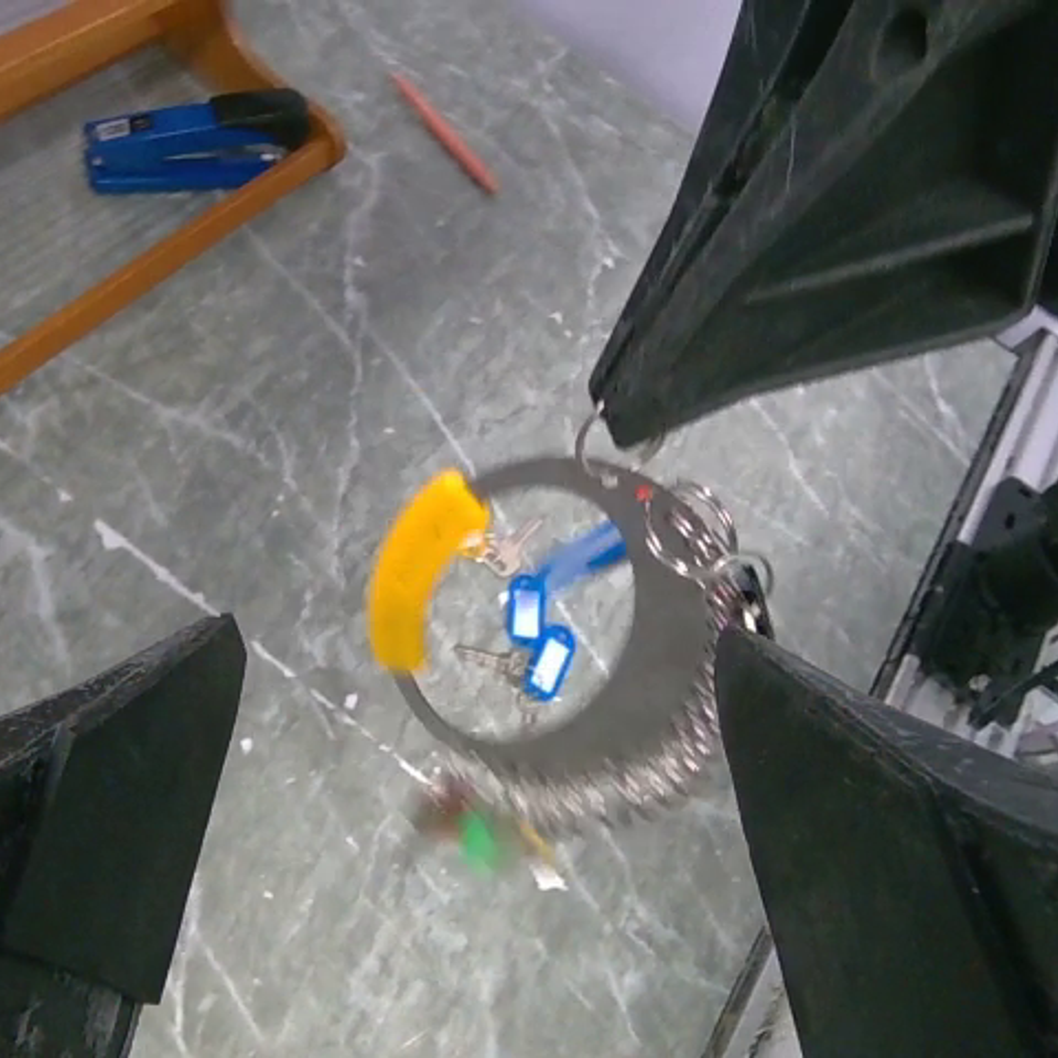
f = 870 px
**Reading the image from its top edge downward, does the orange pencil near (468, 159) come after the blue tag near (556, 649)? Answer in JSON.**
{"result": "no"}

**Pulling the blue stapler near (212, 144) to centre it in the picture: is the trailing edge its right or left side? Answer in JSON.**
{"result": "left"}

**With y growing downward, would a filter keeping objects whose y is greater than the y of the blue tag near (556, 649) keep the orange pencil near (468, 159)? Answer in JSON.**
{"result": "no"}

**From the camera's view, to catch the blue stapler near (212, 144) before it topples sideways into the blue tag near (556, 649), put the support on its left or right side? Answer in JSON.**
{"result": "right"}

